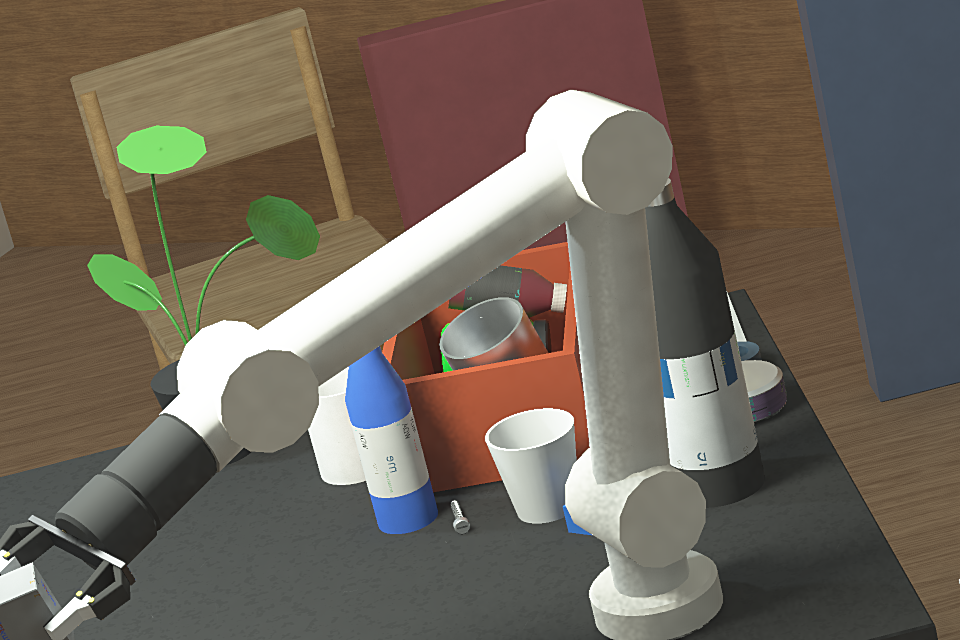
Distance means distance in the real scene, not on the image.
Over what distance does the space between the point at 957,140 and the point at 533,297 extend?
202.9cm

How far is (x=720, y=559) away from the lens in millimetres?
2558

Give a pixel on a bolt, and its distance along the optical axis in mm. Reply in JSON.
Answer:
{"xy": [460, 520], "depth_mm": 2715}

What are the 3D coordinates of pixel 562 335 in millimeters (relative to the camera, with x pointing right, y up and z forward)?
(89, -17, 3054)

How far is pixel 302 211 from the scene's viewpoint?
293.1cm

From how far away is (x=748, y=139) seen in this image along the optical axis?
5738mm

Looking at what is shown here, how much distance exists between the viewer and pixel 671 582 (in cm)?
245.0

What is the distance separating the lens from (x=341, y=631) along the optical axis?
259.5 cm

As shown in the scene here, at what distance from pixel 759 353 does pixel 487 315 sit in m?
0.287

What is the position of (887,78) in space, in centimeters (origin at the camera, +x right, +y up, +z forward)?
(67.8, 40.2, 473.1)

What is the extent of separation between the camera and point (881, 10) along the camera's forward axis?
4.687 meters

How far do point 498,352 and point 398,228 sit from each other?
11.433ft

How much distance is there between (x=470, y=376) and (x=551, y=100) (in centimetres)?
46.8

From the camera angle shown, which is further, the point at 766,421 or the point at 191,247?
the point at 191,247

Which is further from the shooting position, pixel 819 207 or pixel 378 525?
pixel 819 207

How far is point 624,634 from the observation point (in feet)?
8.030

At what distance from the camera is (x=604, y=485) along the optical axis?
2.422m

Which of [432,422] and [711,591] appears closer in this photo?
[711,591]
